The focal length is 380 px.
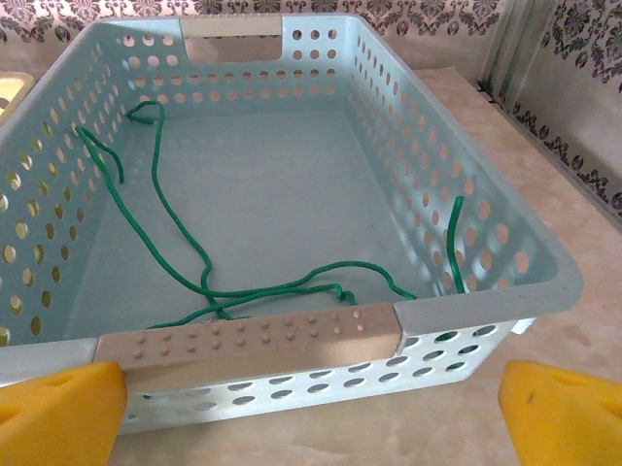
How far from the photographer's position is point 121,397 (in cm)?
9.3

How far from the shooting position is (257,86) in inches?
13.17

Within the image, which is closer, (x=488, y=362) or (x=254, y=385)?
(x=254, y=385)

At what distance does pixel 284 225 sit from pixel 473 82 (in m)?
0.364

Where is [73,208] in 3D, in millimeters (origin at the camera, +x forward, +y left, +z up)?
(216, 135, 16)

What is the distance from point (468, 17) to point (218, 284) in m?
0.416

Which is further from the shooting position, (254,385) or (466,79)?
(466,79)

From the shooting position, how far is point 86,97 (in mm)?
249

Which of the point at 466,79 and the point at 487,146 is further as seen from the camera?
the point at 466,79

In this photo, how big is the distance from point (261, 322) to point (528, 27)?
47.1 cm

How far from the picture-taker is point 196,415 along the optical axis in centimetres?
15.2

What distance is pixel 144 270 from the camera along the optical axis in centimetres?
21.8

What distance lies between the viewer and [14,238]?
165 mm

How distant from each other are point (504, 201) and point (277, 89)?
247 millimetres

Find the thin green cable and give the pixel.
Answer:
[280,289]

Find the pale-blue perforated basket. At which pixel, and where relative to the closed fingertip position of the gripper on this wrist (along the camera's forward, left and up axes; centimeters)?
(247, 336), offset (1.7, 1.9, 0.7)

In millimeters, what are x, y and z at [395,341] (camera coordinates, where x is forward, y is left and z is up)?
(116, -25, -32)

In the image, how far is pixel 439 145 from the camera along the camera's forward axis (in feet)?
0.643

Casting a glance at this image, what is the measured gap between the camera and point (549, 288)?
12.1 centimetres
